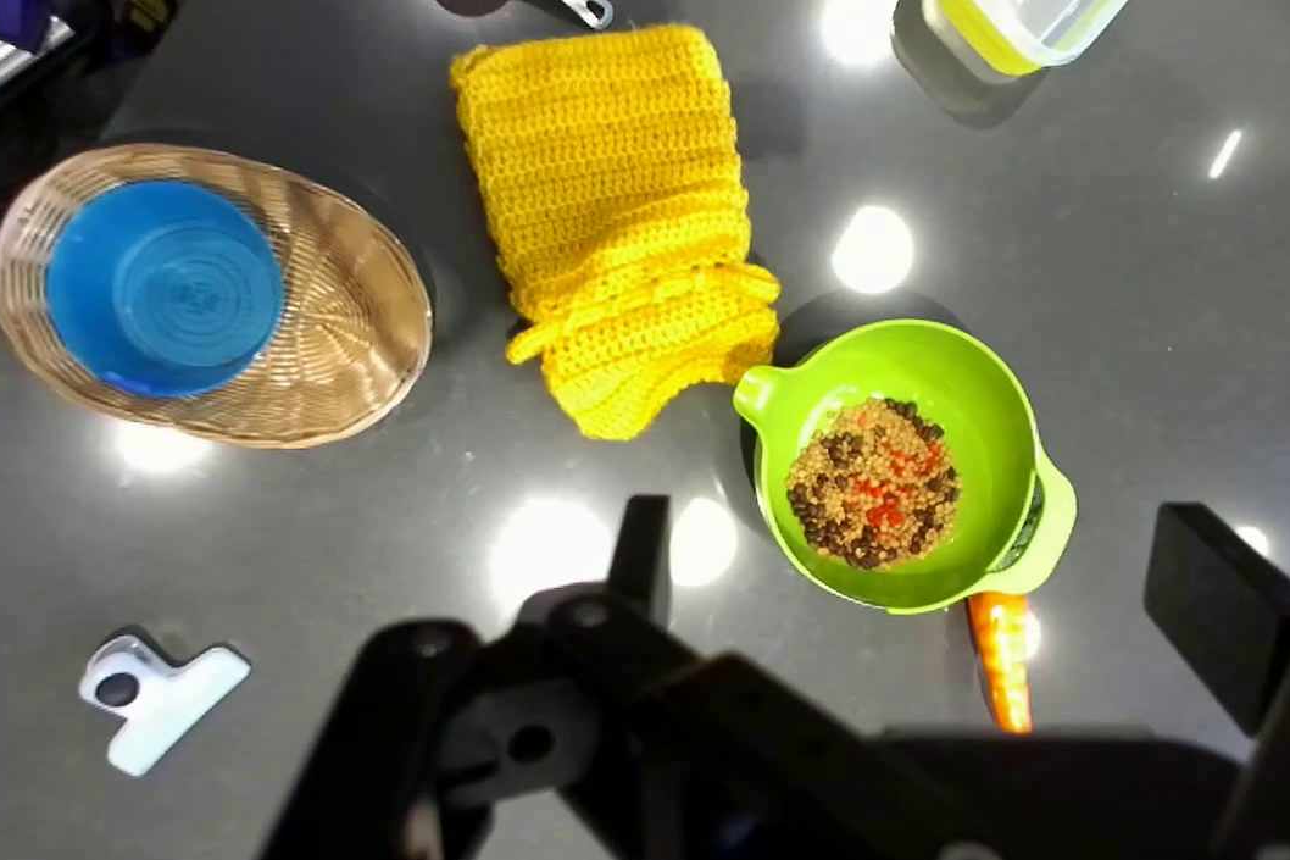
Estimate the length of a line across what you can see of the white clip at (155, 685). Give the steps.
True size ≈ 7.4 cm
Opposite edges: (108, 637), (193, 725)
Apparent size = sqrt((193 - 108)^2 + (725 - 637)^2) = 122 px
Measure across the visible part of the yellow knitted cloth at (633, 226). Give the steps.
True size ≈ 17.0 cm
Opposite edges: (497, 255), (748, 203)
Apparent size = sqrt((748 - 497)^2 + (255 - 203)^2) = 256 px
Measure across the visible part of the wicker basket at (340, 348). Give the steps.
True size ≈ 16.2 cm
Opposite edges: (178, 432), (244, 159)
Apparent size = sqrt((244 - 178)^2 + (432 - 159)^2) = 281 px
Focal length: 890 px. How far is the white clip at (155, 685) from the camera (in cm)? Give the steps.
Distance = focal length * true size / apparent size = 890 * 7.4 / 122 = 54.0 cm
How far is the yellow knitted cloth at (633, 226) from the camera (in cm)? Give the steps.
Distance = focal length * true size / apparent size = 890 * 17.0 / 256 = 59.1 cm
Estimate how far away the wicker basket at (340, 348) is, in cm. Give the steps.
Distance = focal length * true size / apparent size = 890 * 16.2 / 281 = 51.3 cm
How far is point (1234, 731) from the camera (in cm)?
77.1
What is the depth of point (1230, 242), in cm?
73.9
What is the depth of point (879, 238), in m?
0.664
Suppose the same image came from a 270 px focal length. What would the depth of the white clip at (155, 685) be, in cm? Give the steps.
Distance = focal length * true size / apparent size = 270 * 7.4 / 122 = 16.4 cm
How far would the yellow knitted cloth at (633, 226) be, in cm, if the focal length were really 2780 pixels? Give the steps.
Distance = focal length * true size / apparent size = 2780 * 17.0 / 256 = 184.6 cm
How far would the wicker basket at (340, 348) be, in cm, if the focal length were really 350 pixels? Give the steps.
Distance = focal length * true size / apparent size = 350 * 16.2 / 281 = 20.2 cm
